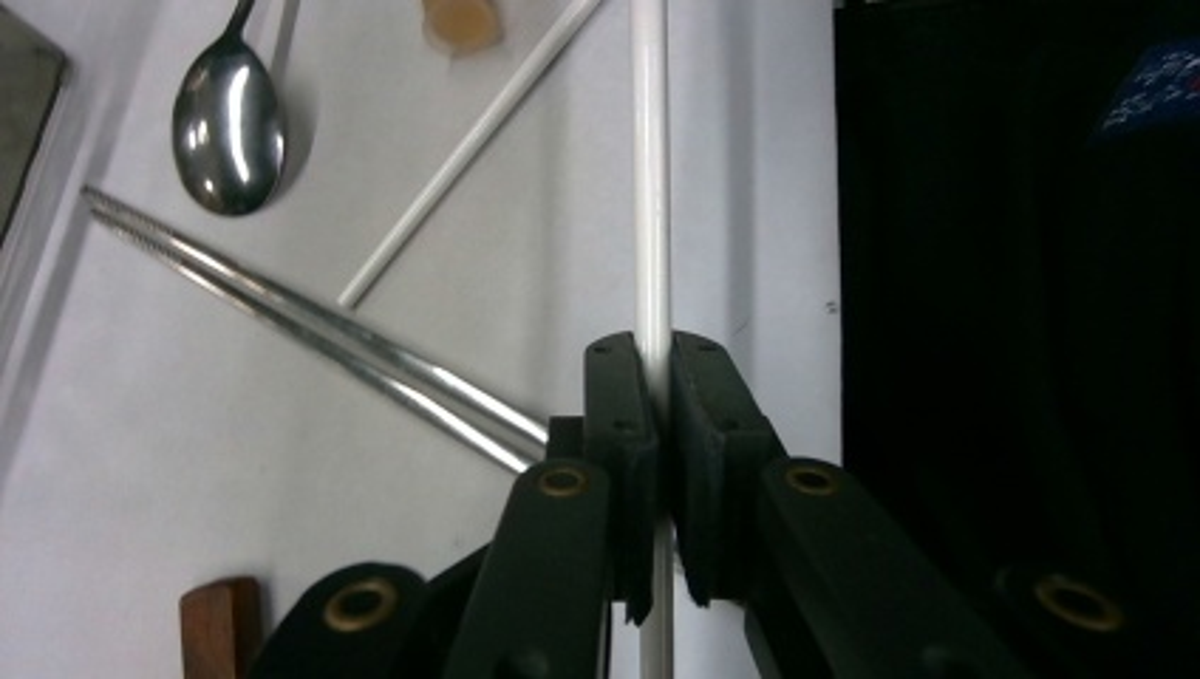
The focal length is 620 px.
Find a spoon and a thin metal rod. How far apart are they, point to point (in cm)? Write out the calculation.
Spoon: at (227, 120), depth ~ 17.8 cm
Thin metal rod: at (380, 261), depth ~ 17.0 cm
Difference in the image plane ~ 6.5 cm
Depth difference = 17.8 - 17.0 = 0.8 cm
Total distance = sqrt(difference in the image plane**2 + depth difference**2) = sqrt(6.5**2 + 0.8**2) = 6.5 cm
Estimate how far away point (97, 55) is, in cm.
20.5
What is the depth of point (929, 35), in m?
0.231
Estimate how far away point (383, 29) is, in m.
0.192
